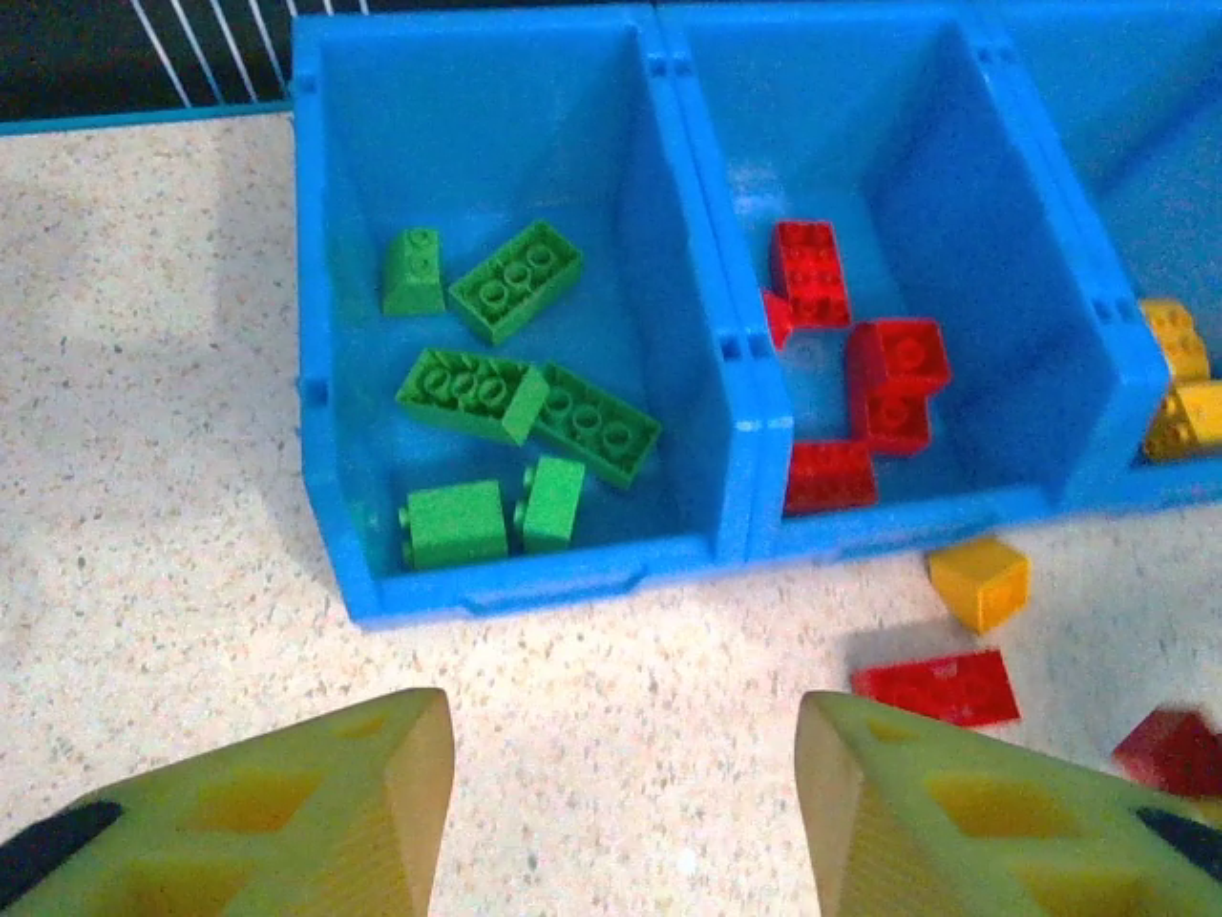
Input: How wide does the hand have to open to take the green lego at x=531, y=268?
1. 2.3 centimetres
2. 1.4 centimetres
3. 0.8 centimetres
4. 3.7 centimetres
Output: 4
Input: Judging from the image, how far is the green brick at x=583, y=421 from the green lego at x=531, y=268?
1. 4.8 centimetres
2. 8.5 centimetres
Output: 2
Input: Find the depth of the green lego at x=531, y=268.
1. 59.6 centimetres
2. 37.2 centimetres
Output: 2
